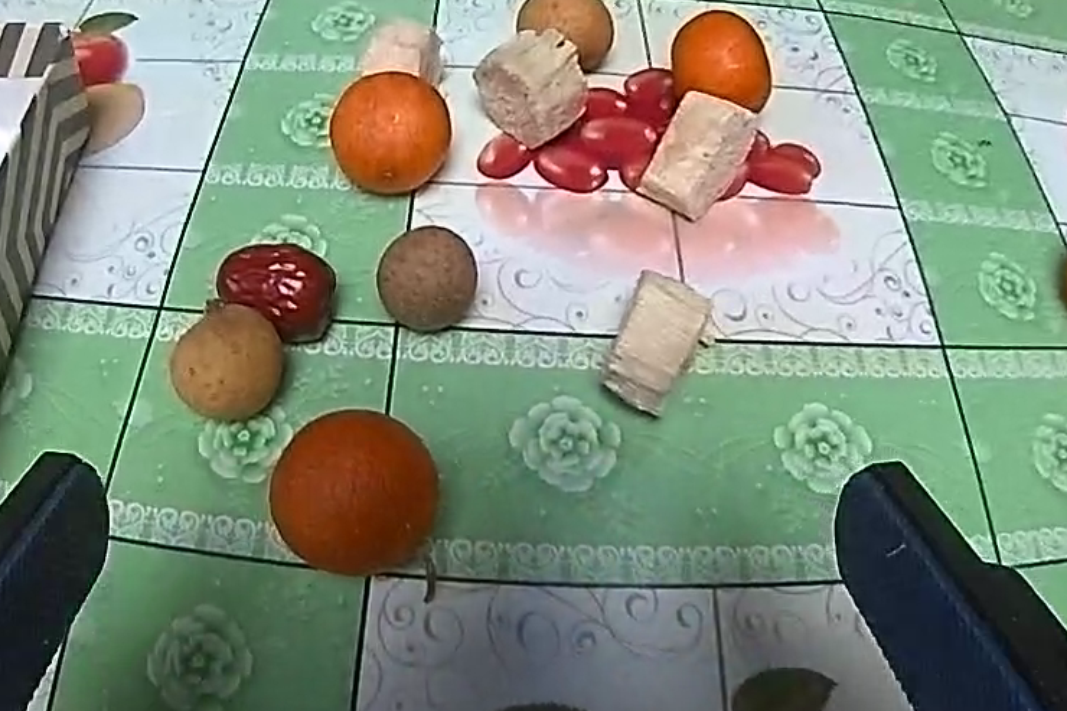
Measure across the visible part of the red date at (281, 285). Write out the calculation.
Real size ≈ 2.7 cm
Endpoints: (228, 253), (331, 317)
Size in pixels = √((331 − 228)² + (317 − 253)²) = 121 px
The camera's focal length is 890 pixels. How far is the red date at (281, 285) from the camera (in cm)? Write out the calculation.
Distance from the camera = focal length × real size / size in pixels = 890 × 2.7 / 121 = 19.9 cm
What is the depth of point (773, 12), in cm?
29.1
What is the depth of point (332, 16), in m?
0.285
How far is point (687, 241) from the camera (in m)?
0.221
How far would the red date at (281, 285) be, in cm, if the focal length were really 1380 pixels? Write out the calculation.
Distance from the camera = focal length × real size / size in pixels = 1380 × 2.7 / 121 = 30.8 cm
